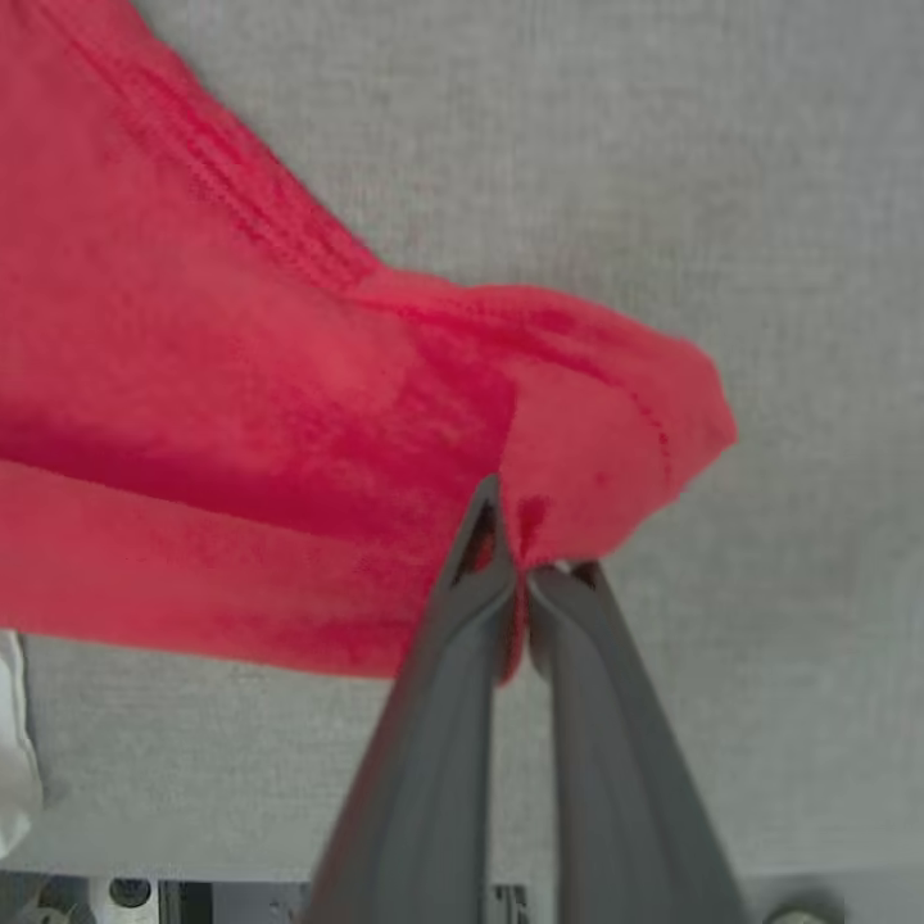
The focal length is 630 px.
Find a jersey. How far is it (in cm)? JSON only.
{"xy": [80, 320], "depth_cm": 15.2}
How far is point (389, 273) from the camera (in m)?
0.151
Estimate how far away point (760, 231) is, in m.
0.157
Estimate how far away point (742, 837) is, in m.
0.179
